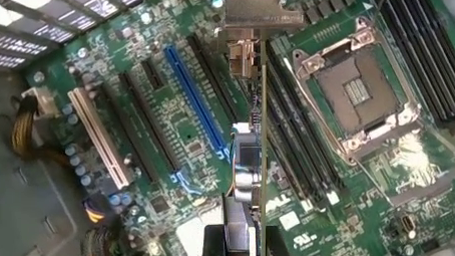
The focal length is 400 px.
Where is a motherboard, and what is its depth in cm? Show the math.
Location: (390, 152)
Edge pixels: (111, 208), (451, 19)
Size in the image = sqrt((451 - 111)^2 + (208 - 19)^2) = 389 px
Real size: about 30.6 cm
Distance from the camera = focal length * real size / size in the image = 400 * 30.6 / 389 = 31.5 cm
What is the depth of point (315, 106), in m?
0.307
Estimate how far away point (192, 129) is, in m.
0.318
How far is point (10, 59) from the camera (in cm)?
28.9
